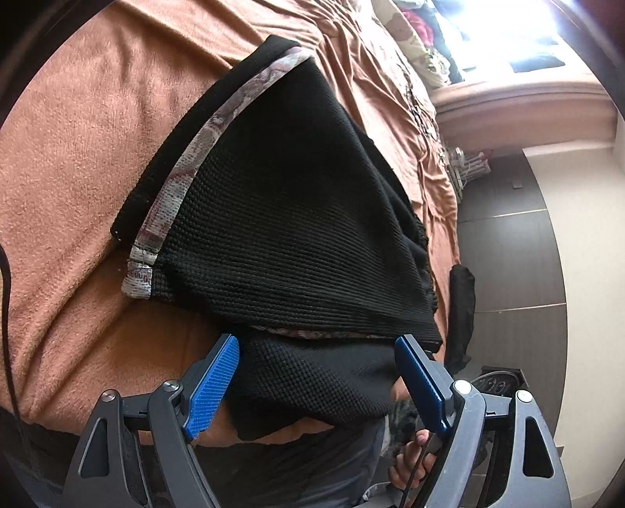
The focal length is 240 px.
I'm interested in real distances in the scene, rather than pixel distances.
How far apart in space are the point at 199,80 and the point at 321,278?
17.6 cm

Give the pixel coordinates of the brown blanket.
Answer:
(78,156)

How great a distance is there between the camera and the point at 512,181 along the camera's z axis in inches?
52.66

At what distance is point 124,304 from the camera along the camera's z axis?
0.296 feet

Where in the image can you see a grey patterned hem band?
(183, 172)

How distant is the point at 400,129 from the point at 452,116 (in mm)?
1315

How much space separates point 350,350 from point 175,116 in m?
0.20

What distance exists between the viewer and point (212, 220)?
0.11 meters

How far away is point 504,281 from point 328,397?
1.71m

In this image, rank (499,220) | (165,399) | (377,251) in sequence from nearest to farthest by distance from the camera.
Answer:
(165,399) → (377,251) → (499,220)

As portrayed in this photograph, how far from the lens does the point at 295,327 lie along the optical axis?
13.2 centimetres

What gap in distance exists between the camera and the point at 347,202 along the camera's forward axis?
0.527 feet

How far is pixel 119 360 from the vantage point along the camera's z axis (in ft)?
0.27

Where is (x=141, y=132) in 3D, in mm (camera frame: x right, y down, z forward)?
(-102, -81, 97)

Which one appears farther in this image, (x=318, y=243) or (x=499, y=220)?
(x=499, y=220)

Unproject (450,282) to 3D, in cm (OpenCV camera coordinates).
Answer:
(40.3, 3.9, 62.9)

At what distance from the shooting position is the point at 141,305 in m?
0.10

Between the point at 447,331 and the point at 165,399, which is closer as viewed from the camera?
the point at 165,399

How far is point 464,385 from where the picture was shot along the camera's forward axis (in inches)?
2.69
